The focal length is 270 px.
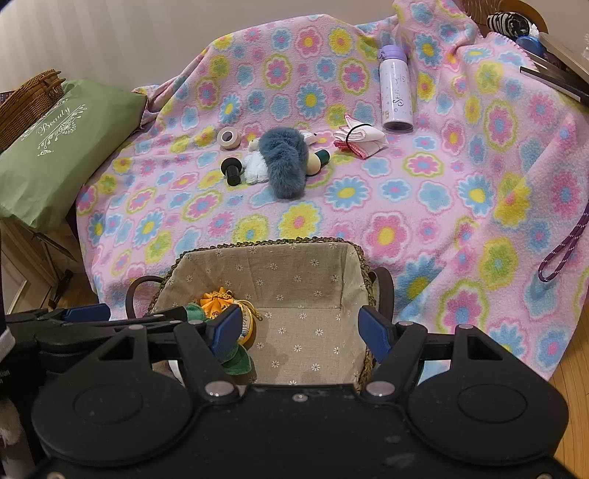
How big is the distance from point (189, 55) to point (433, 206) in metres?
0.671

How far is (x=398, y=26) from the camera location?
0.448 meters

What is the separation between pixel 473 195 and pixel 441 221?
7.8cm

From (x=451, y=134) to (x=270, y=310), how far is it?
0.409m

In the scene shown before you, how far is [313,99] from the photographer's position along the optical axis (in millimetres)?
530

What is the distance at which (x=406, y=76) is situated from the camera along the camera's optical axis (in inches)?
17.86

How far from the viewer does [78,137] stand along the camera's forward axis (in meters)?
0.435

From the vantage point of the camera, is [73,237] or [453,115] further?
[73,237]

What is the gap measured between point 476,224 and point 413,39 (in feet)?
1.326

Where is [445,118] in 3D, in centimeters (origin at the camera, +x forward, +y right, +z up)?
(40.6, 25.6, 22.5)

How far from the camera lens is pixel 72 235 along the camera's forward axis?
52.9 cm

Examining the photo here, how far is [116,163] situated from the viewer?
530 mm

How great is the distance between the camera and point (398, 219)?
1.076 ft

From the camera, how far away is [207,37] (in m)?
0.509

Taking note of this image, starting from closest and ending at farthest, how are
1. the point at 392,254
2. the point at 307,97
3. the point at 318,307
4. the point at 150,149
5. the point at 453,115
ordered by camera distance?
1. the point at 392,254
2. the point at 318,307
3. the point at 453,115
4. the point at 307,97
5. the point at 150,149

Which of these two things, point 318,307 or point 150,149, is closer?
point 318,307

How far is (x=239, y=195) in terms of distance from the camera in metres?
0.438

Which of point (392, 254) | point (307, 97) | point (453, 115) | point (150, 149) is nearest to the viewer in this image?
point (392, 254)

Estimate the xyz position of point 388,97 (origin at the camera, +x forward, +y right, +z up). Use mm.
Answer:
(467, 169, 287)

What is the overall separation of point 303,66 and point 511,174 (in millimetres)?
459

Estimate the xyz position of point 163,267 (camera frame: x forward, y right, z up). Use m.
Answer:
(0.367, -0.203, -0.034)

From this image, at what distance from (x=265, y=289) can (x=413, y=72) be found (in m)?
0.520

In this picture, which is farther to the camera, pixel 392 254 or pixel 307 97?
pixel 307 97
